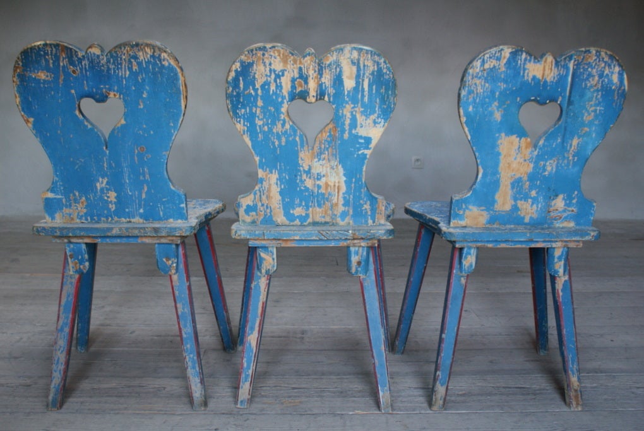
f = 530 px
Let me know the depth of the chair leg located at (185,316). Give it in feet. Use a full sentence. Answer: The chair leg located at (185,316) appears at a camera distance of 4.4 ft.
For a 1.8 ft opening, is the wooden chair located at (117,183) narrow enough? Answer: yep
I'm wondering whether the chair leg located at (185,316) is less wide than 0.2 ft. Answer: yep
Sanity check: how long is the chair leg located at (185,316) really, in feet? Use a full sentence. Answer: The true length of the chair leg located at (185,316), not its pixel size, is 1.4 ft.
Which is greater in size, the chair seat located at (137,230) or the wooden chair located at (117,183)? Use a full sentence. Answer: Setting the chair seat located at (137,230) against the wooden chair located at (117,183), the bigger one is the wooden chair.
